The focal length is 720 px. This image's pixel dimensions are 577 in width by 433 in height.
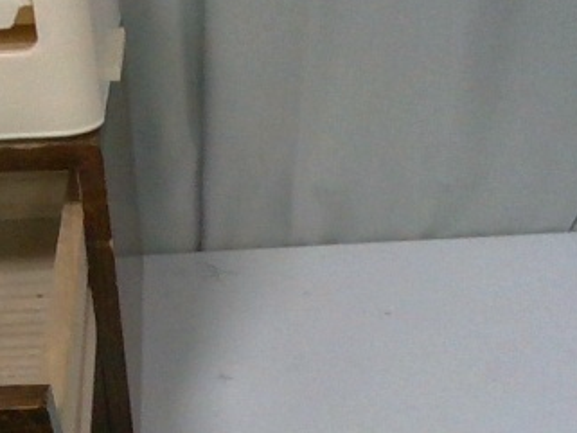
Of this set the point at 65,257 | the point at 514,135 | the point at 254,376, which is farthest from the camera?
the point at 514,135

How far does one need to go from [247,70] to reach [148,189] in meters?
0.134

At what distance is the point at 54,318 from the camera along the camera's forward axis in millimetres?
236

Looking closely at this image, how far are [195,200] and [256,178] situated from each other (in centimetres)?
5.7

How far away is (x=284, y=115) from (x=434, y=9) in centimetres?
13.5

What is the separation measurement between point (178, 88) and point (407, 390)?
0.290 metres

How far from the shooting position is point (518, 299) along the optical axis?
62.5 centimetres

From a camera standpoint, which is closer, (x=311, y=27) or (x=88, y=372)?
(x=88, y=372)

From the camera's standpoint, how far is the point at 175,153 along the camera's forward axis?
23.84 inches

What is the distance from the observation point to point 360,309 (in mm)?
598

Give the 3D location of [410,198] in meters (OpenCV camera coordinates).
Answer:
(0.107, -0.015, 0.664)

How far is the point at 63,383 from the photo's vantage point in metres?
0.217

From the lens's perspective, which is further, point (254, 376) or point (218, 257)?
point (218, 257)

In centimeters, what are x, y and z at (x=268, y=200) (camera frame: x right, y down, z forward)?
(-1.9, -1.3, 64.2)

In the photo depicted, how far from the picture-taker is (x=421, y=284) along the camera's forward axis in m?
0.637

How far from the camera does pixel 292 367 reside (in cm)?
52.6

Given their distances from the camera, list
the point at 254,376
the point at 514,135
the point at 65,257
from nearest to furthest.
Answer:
the point at 65,257 < the point at 254,376 < the point at 514,135

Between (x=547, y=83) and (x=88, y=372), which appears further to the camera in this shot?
(x=547, y=83)

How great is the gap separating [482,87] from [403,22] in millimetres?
91

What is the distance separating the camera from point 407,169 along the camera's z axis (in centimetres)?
64.6

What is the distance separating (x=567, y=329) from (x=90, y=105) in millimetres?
439

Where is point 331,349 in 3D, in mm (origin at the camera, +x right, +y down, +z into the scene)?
(32, 102, 549)

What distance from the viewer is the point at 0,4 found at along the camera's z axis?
0.275 m
